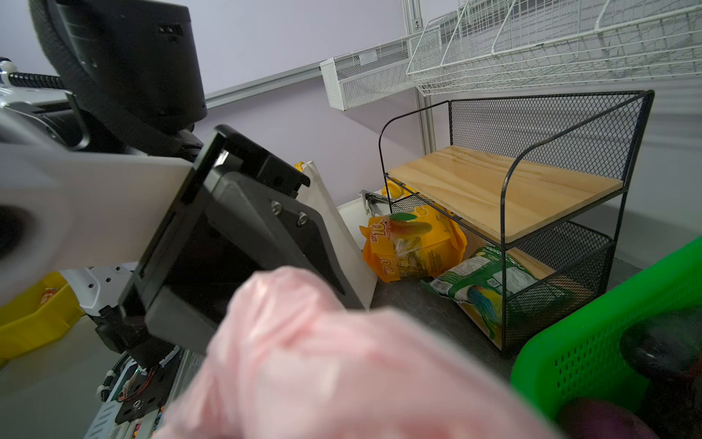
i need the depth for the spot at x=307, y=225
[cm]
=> 12.8cm.
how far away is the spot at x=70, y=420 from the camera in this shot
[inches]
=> Roughly 15.8in.
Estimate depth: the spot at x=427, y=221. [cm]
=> That's 45.4cm.
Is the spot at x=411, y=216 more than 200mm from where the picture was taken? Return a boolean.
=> true
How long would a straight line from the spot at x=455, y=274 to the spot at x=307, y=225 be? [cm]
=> Just about 29.7cm.
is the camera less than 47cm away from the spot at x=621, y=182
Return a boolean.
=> true
